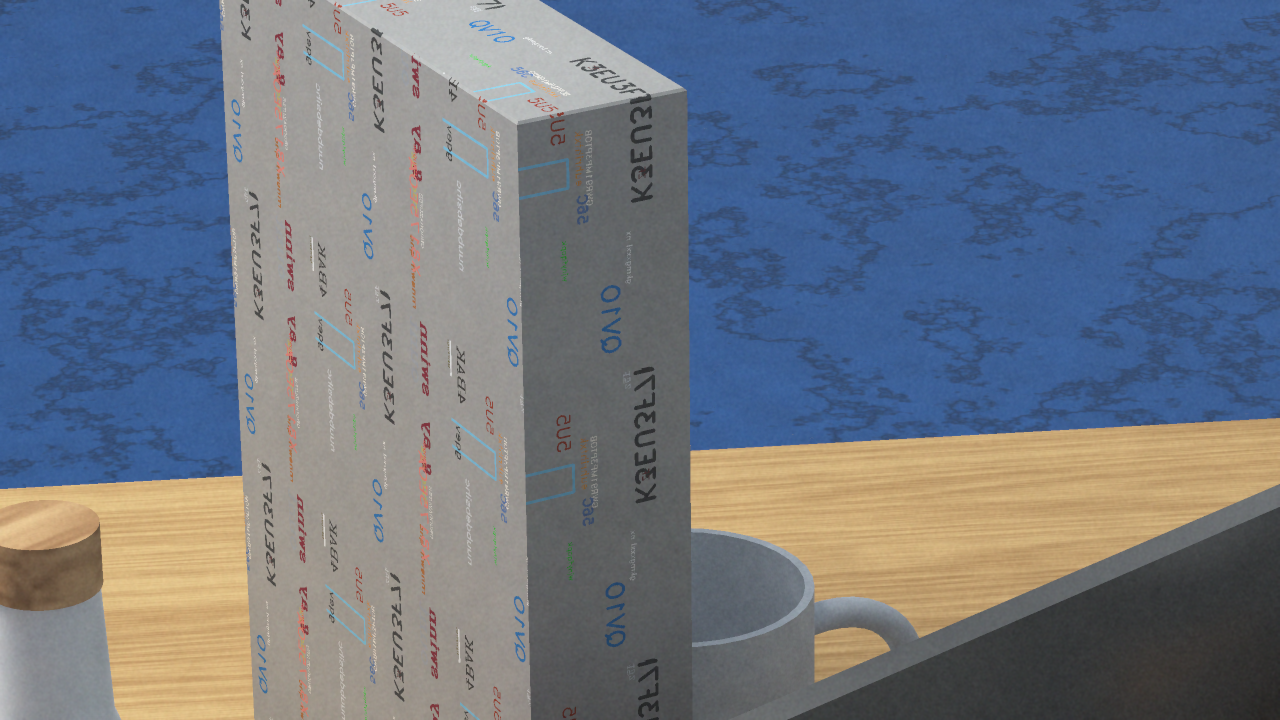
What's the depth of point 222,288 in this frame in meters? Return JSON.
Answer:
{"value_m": 4.07}
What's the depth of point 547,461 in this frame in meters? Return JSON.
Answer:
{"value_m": 1.40}
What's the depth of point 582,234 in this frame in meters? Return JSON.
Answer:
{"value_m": 1.38}
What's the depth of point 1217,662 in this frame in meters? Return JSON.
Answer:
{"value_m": 1.50}
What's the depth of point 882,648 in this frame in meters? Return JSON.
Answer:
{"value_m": 1.68}
